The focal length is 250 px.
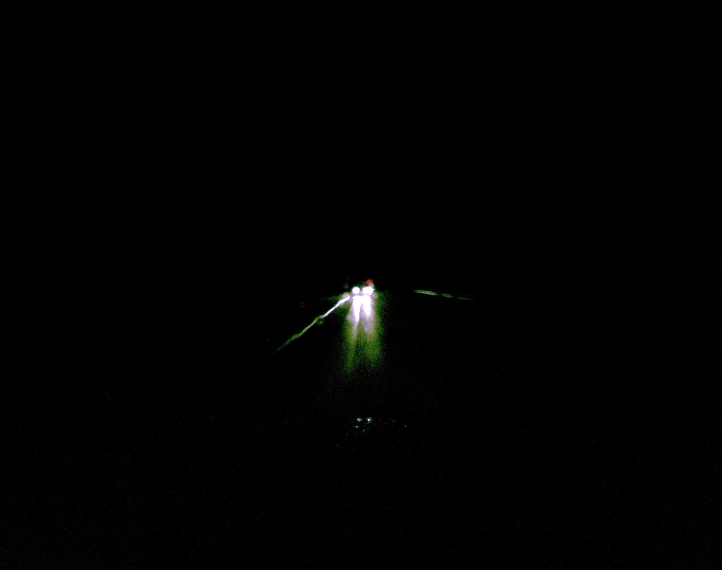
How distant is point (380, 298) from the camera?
93.2 ft

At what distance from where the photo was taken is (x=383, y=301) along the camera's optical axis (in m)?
24.0

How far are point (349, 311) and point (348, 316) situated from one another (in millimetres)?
2624

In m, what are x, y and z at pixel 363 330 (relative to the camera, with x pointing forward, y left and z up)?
(9.63, -0.05, -1.62)

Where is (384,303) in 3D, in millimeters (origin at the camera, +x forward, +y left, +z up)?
(20738, -1805, -1310)

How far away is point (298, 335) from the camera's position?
27.6 ft

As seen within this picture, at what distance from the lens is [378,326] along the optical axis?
402 inches

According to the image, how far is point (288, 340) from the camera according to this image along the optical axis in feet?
24.3

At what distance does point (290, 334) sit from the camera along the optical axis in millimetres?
8013

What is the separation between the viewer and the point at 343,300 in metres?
26.7

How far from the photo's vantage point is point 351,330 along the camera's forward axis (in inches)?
374

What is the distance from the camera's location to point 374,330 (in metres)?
9.46

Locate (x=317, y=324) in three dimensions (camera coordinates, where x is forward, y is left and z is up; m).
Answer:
(11.51, 2.03, -1.68)

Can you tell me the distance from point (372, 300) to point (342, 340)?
17.7 m
